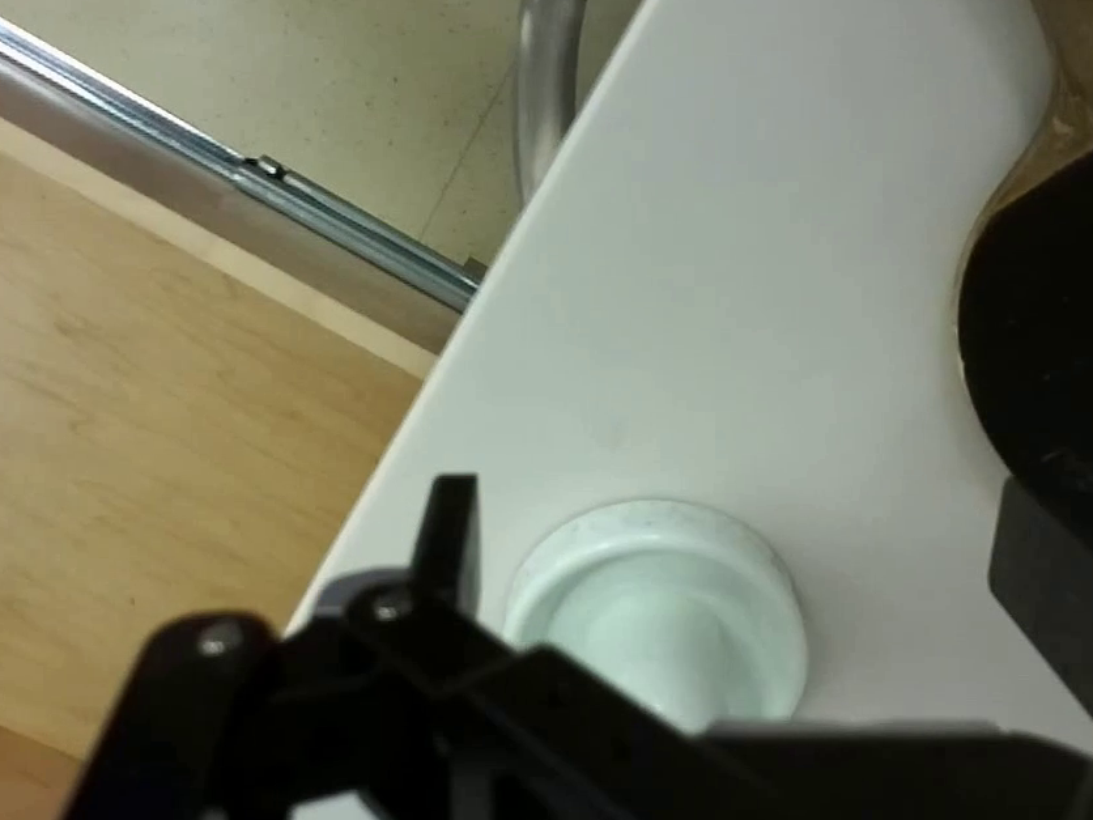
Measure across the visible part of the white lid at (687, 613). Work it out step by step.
Real span ≈ 9.4 cm
Edge pixels: (542, 541), (806, 673)
Span in the image = √((806 − 542)² + (673 − 541)²) = 295 px
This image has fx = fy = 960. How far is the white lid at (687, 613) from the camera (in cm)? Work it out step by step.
Distance from the camera = focal length × real span ÷ span in the image = 960 × 9.4 ÷ 295 = 30.6 cm
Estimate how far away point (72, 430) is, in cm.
49.5
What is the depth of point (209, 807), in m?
0.083
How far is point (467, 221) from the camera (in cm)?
116.8
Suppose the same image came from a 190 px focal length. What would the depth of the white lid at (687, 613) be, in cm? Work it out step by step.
Distance from the camera = focal length × real span ÷ span in the image = 190 × 9.4 ÷ 295 = 6.1 cm
